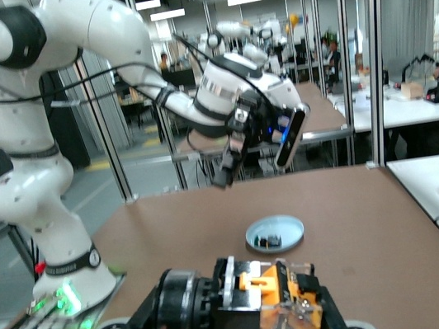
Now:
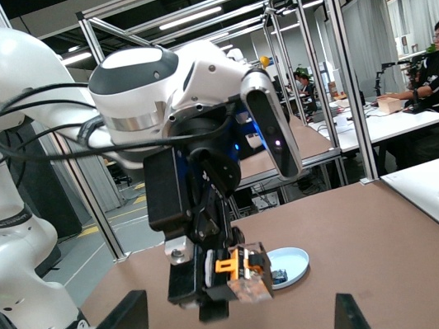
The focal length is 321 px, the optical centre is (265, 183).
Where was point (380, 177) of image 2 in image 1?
[386, 164]
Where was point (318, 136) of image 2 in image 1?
[334, 111]
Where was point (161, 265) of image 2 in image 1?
[165, 212]
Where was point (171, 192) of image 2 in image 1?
moved
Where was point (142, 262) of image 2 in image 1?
[148, 207]
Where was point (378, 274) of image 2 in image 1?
[364, 255]
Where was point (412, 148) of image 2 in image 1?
[424, 139]
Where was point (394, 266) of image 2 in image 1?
[380, 250]
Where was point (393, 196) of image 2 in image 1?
[394, 185]
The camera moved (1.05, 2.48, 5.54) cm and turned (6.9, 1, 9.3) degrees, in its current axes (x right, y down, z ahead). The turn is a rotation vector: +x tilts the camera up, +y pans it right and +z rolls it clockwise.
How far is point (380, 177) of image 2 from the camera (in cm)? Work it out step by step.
Same point in image 1: (386, 164)
Lens distortion: small
Corrected for the turn = (386, 164) rotated by (-6.9, -1, -9.3) degrees = (378, 184)
Parallax in y = 184 - 177 = 7 px, too small to triangulate
Estimated depth ≈ 136.6 cm
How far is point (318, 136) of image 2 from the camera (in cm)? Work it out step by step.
Same point in image 1: (334, 111)
Lens distortion: small
Corrected for the turn = (334, 111) rotated by (-6.9, -1, -9.3) degrees = (318, 141)
Parallax in y = 141 - 136 = 5 px, too small to triangulate
Estimated depth ≈ 252.9 cm
